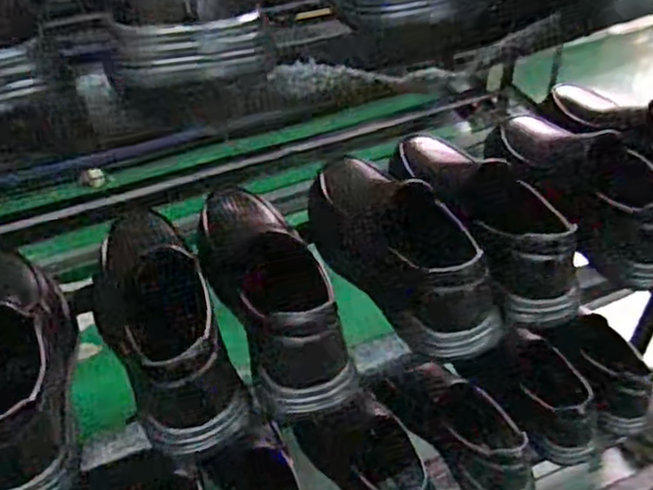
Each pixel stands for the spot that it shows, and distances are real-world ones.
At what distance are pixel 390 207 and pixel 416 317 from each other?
0.103 meters

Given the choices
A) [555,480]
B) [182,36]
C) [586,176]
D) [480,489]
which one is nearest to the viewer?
[182,36]

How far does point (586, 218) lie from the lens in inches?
26.29

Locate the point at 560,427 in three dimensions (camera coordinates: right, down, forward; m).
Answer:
(0.271, 0.211, 0.811)

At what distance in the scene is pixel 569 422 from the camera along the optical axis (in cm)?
81.3

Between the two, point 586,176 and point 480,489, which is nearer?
point 586,176

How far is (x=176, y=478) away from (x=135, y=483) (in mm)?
42

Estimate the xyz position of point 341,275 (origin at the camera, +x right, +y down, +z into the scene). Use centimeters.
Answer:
(1.4, 2.8, 64.9)

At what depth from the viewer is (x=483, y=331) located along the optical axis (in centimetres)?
58.5

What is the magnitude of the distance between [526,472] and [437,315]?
11.37 inches

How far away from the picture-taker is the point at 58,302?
0.609 m

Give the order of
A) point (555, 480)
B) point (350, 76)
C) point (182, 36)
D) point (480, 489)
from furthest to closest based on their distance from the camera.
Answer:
point (555, 480) > point (480, 489) > point (350, 76) > point (182, 36)

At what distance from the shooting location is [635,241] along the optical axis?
0.640 metres

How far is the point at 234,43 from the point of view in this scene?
1.068 ft

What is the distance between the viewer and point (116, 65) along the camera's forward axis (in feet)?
1.042

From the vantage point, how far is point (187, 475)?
2.446 feet

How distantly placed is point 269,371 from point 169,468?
0.270 meters

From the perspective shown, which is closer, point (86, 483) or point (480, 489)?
point (86, 483)

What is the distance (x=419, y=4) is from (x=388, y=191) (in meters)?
0.275

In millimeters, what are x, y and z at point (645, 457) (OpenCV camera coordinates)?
(556, 371, 1222)

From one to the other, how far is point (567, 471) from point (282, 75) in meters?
1.003

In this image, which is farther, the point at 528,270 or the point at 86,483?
the point at 86,483

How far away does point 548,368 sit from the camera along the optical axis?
82.7 centimetres
